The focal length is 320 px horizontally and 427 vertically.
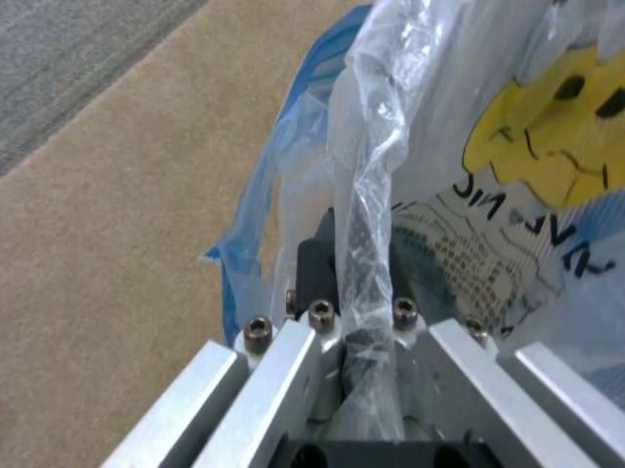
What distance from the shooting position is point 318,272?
122mm

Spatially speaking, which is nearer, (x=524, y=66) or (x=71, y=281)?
(x=524, y=66)

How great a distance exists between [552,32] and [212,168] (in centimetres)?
46.1

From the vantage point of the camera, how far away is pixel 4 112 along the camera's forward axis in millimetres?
458

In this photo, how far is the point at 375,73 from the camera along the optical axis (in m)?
0.131

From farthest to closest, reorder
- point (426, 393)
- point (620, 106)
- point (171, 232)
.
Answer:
point (171, 232) > point (620, 106) > point (426, 393)

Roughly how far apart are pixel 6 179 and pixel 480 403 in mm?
595

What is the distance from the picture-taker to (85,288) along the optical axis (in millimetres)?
420

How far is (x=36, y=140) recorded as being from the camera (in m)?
0.463

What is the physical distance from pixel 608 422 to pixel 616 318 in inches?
8.02

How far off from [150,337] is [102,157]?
225 mm

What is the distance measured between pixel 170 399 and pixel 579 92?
0.247 metres

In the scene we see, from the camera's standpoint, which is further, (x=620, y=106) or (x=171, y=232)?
(x=171, y=232)

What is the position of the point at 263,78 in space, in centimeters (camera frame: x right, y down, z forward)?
(-9.5, -23.0, 60.9)

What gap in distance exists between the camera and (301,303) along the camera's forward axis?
0.110m

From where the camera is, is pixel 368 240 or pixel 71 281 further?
pixel 71 281

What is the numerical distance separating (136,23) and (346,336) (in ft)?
2.151

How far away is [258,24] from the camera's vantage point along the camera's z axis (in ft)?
2.116

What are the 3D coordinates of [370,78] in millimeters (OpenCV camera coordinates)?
(24, -49, 130)

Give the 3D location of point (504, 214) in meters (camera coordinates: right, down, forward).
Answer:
(0.156, -0.013, 0.254)

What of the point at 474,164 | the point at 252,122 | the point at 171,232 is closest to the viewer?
the point at 474,164

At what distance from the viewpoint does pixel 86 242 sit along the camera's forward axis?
1.431ft

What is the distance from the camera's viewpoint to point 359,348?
0.323ft
